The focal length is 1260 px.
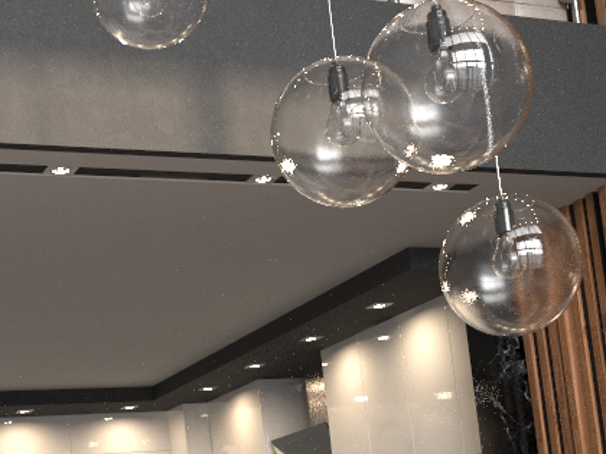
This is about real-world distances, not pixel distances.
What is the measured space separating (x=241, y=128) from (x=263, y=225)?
850 millimetres

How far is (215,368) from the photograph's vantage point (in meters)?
7.52

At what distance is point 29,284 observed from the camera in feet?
18.1

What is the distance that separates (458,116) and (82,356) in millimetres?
5728

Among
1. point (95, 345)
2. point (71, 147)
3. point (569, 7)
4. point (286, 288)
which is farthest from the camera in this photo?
point (95, 345)

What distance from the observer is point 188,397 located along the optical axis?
844 cm

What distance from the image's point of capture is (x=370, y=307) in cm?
633

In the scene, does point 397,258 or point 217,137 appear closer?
point 217,137

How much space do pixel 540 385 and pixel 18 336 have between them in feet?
8.91

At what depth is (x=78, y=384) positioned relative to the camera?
805 centimetres

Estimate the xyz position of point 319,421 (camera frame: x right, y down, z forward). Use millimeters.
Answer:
(106, 1185, 7678)

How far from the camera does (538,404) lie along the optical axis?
5410mm

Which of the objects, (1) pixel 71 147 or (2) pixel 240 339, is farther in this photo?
(2) pixel 240 339

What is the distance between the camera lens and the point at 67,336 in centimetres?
664

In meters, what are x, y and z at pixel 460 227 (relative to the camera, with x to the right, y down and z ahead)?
(0.26, 0.00, 2.14)

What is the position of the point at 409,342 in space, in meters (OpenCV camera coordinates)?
(0.54, 0.59, 6.48)

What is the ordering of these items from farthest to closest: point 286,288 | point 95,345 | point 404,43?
point 95,345, point 286,288, point 404,43

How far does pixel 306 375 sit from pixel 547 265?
5.85m

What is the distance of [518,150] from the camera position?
4811mm

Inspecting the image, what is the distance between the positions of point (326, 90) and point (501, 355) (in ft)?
12.0

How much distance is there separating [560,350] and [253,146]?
1.79 meters

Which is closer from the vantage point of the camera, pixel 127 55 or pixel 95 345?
pixel 127 55

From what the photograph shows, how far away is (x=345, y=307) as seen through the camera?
6.27 m
